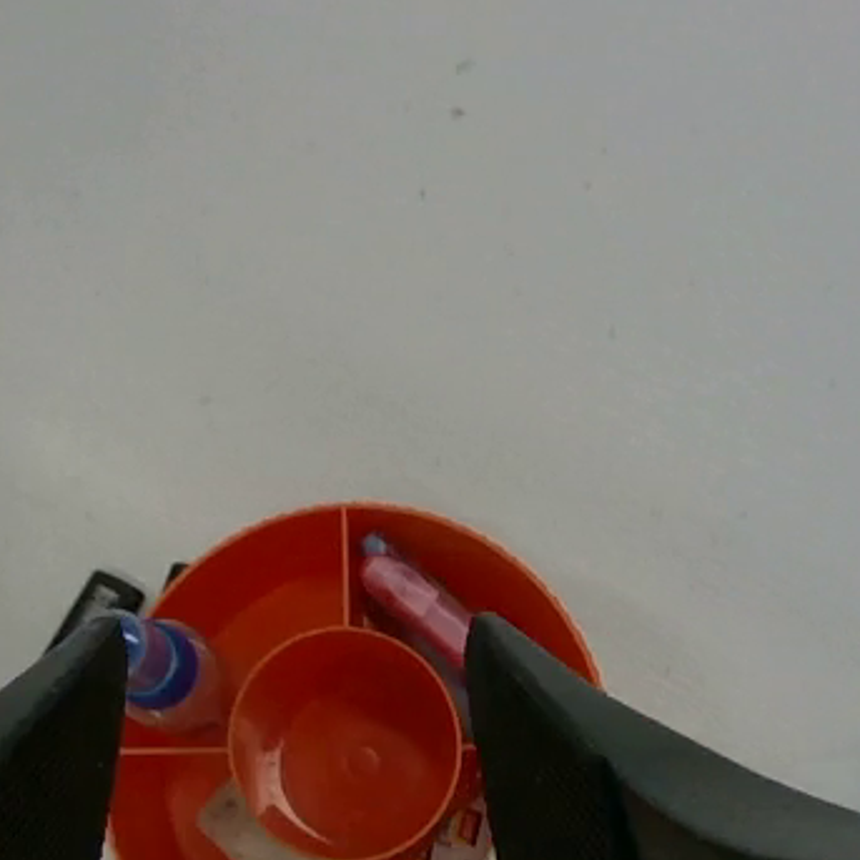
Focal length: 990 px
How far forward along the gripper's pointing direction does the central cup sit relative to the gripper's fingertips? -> 6.3 cm.
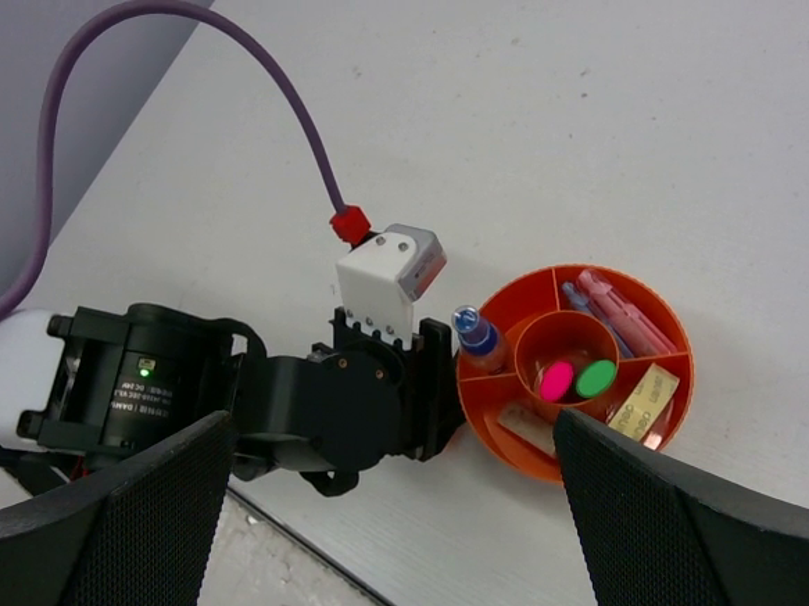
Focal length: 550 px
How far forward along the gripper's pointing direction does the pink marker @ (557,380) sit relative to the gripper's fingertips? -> 10.6 cm.
